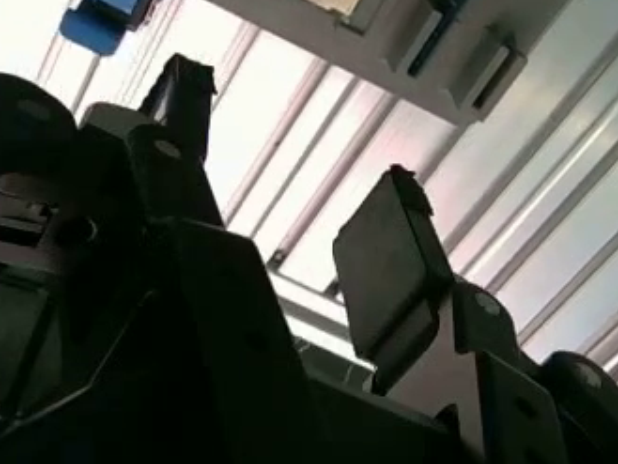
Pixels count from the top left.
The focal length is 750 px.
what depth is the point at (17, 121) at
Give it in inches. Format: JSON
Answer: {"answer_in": 3.8}
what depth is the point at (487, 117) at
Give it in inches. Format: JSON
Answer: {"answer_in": 14.2}
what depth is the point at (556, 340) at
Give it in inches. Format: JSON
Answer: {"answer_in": 18.8}
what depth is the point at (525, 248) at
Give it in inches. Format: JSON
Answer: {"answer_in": 17.3}
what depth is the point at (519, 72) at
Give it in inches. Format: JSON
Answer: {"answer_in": 13.7}
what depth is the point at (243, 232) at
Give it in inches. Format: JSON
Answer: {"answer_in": 16.8}
